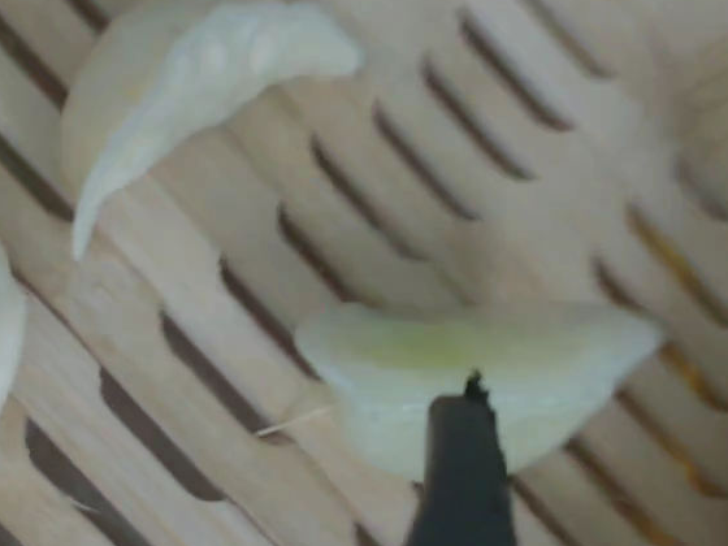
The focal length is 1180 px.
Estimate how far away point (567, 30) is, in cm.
22.0
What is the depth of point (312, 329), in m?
0.194
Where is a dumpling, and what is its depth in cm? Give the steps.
Location: (208, 43)
Endpoints: (62, 163), (299, 2)
Size in pixels = sqrt((299 - 62)**2 + (163 - 2)**2) = 287 px
Actual size ~ 4.7 cm
Distance from the camera = focal length * actual size / size in pixels = 1180 * 4.7 / 287 = 19.3 cm
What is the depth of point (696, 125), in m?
0.225
